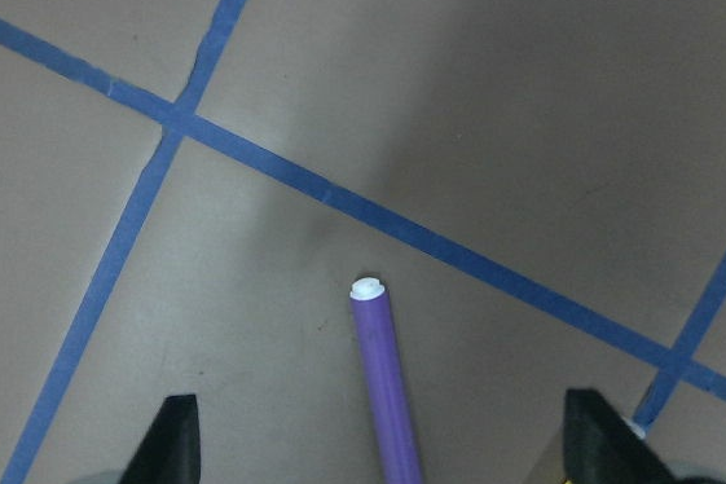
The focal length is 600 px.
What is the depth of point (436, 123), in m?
0.252
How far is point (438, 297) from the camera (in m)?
0.262
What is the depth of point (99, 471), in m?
0.275
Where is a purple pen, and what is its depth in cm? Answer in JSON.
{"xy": [369, 297], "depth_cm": 25.0}
